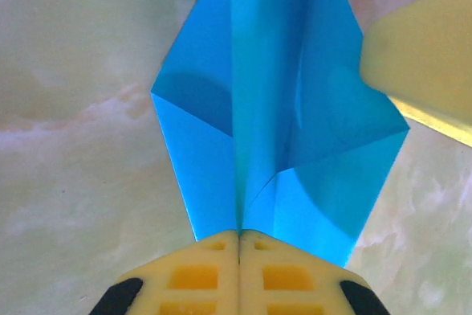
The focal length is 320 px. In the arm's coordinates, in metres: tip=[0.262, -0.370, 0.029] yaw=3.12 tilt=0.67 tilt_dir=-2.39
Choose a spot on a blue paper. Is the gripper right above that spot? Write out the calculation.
Blue paper: pixel (282, 145)
Spot straight below the gripper: (232, 222)
Error right in the image: about 0.017 m
Error up in the image: about 0.024 m
Image right, in the arm's axes = (cos(yaw), sin(yaw)) = (cos(3.12), sin(3.12)) = (-1.000, 0.022)
Image up, in the arm's axes = (-sin(yaw), cos(yaw)) = (-0.022, -1.000)
Move = error right * image right + error up * image up = 0.017 * (-1.000, 0.022) + 0.024 * (-0.022, -1.000) = (-0.018, -0.024) m
Goal = tip + move = (0.262, -0.370) + (-0.018, -0.024) = (0.244, -0.394) m
Distance to move = sqrt((-0.018)^2 + (-0.024)^2) = 0.030 m
Lined up (within 0.02 m)? 0.030 >= 0.02, so no
